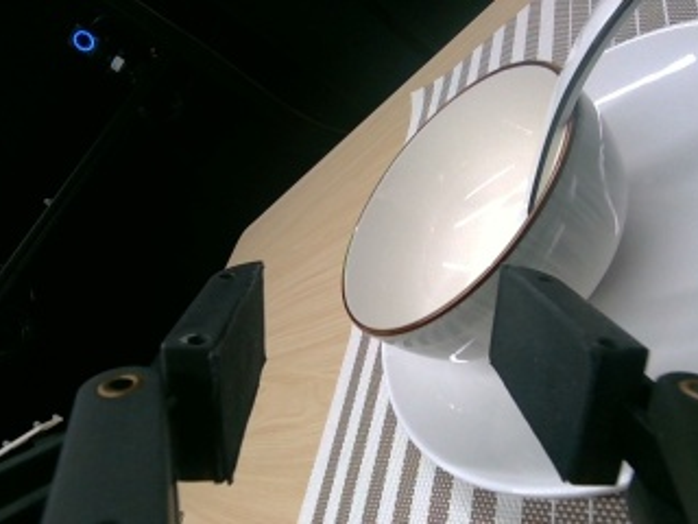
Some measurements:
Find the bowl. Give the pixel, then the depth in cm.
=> [461, 208], 22 cm
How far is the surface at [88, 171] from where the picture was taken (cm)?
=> 128 cm
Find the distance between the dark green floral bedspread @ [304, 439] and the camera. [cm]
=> No dark green floral bedspread in view
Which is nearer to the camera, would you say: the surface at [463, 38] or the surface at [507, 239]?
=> The surface at [507, 239]
